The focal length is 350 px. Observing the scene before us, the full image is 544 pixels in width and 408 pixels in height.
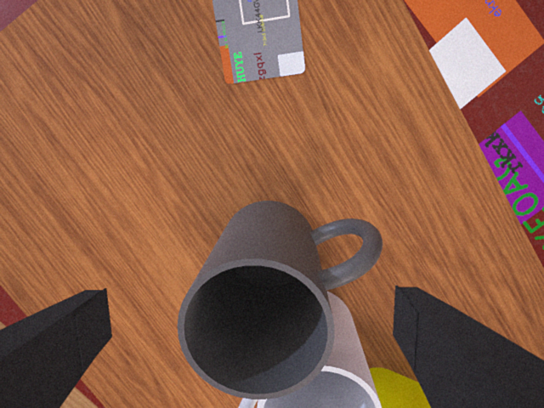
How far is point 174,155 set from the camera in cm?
25.2

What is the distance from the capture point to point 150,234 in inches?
10.48

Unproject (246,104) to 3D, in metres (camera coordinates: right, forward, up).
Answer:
(-0.017, 0.242, 0.068)

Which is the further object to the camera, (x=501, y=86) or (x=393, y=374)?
(x=393, y=374)

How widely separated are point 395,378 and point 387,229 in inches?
4.71

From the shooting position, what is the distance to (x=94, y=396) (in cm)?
30.2

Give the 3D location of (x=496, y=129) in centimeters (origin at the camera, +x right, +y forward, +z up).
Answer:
(15.2, 23.9, 5.0)

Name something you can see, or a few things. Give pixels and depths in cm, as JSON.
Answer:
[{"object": "card", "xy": [258, 38], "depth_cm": 23.1}, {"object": "mug", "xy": [268, 307], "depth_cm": 23.8}]

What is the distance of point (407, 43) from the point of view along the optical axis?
0.751 ft

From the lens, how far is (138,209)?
0.262 m

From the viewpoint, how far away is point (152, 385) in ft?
0.973

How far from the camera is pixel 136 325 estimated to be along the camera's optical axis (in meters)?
0.284

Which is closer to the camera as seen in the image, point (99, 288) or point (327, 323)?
point (327, 323)

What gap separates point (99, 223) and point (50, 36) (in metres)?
0.132

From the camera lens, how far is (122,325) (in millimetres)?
285

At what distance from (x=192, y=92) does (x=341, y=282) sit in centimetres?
16.2

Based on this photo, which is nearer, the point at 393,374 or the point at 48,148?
the point at 48,148

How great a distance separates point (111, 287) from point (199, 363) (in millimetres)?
148
